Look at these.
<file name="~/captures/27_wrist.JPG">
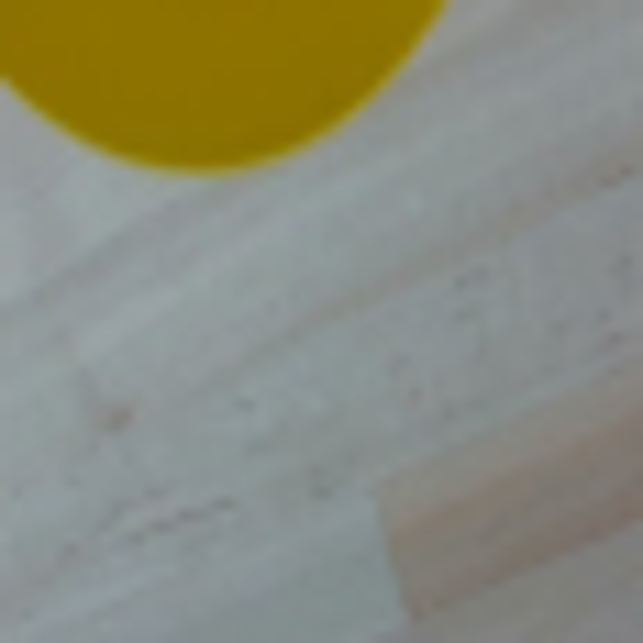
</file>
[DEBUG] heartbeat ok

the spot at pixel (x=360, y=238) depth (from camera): 31.4 centimeters.
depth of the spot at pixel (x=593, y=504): 34.2 centimeters.
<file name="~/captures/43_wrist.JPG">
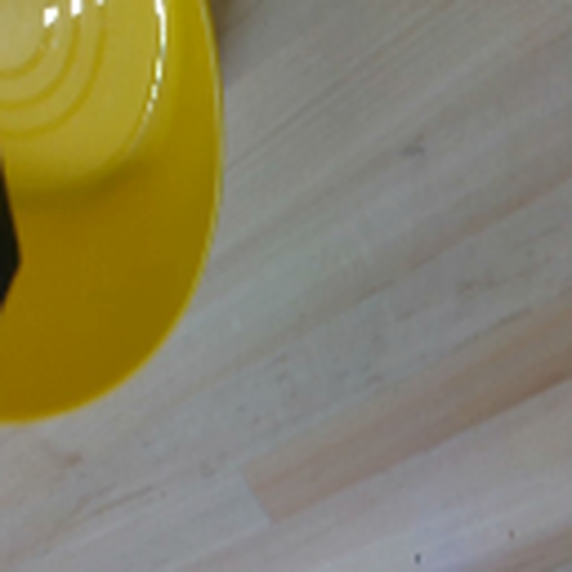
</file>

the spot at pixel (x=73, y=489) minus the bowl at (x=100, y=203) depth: 7.4 centimeters.
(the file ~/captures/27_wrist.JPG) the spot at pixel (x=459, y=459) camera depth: 33.6 centimeters.
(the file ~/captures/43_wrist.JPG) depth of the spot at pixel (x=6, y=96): 15.2 centimeters.
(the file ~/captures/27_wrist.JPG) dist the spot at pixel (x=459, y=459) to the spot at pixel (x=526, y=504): 2.0 centimeters.
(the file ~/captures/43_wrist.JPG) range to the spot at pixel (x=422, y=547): 25.9 centimeters.
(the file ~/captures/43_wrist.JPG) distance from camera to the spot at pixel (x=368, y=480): 23.5 centimeters.
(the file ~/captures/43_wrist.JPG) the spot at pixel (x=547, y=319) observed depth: 19.7 centimeters.
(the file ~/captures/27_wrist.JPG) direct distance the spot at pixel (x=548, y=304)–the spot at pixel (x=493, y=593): 6.3 centimeters.
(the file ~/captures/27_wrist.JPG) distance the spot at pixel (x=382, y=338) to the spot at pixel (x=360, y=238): 2.0 centimeters.
